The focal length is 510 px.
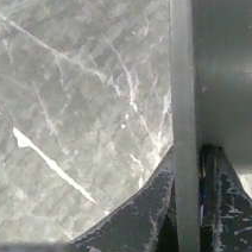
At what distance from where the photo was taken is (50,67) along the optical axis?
1.686 ft

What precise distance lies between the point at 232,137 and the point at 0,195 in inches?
14.76

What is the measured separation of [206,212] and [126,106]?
41.3 centimetres

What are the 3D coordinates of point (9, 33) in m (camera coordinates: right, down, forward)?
(-0.110, -0.090, 0.521)

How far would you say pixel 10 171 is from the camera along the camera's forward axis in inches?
19.28

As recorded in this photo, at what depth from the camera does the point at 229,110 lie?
0.442 feet

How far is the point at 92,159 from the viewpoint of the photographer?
0.494 meters

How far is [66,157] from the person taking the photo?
1.620 ft

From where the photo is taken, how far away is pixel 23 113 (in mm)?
502

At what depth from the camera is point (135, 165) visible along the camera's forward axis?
0.493 meters

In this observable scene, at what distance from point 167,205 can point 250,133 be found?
49 mm

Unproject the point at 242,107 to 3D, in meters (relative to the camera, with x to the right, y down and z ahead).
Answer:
(0.031, -0.005, 0.134)

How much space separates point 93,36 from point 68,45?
0.026 meters

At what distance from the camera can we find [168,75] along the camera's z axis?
0.515 m

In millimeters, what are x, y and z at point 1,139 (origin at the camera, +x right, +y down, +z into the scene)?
(-109, 12, 496)

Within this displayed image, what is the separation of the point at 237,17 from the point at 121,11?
41.5cm

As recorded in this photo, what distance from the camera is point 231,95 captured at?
132mm
